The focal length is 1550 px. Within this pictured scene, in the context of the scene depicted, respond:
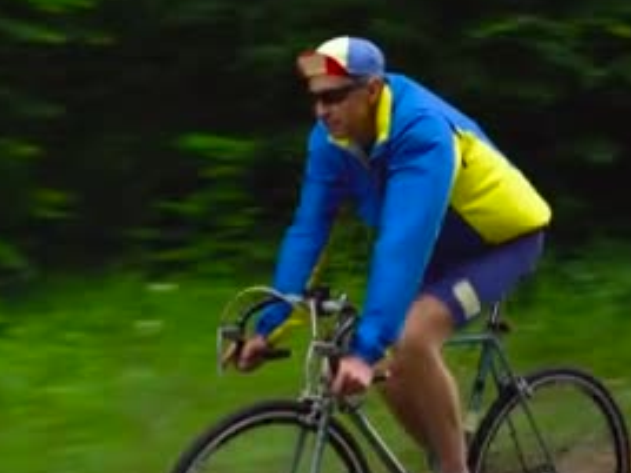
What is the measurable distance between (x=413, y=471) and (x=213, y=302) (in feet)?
10.4

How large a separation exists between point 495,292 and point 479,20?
524 cm

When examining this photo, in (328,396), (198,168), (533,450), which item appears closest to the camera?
(328,396)

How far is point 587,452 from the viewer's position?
551 centimetres

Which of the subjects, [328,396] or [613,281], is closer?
[328,396]

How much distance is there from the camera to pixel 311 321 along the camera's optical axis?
4554 mm

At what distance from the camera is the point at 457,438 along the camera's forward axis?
16.2 ft

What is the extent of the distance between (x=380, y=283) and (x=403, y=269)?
0.08 metres

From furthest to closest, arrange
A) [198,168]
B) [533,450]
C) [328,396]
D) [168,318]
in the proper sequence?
[198,168]
[168,318]
[533,450]
[328,396]

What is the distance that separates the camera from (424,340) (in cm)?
476

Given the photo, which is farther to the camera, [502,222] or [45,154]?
[45,154]

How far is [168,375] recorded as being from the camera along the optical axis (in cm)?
712

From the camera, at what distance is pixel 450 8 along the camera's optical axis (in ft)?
32.9

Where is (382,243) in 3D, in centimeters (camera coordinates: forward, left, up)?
(442, -19, -2)

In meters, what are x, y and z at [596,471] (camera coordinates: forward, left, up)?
(5.54, -0.99, -0.83)

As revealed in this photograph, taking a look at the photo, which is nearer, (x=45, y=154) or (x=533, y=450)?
(x=533, y=450)

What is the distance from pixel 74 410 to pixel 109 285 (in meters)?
2.40

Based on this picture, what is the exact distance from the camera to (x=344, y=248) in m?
7.59

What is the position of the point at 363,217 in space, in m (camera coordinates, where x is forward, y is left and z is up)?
(4.91, -0.15, 0.06)

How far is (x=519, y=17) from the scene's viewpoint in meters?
9.91

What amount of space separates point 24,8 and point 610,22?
12.8 ft

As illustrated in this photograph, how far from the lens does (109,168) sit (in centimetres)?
949

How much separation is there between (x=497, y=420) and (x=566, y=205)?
5780 millimetres
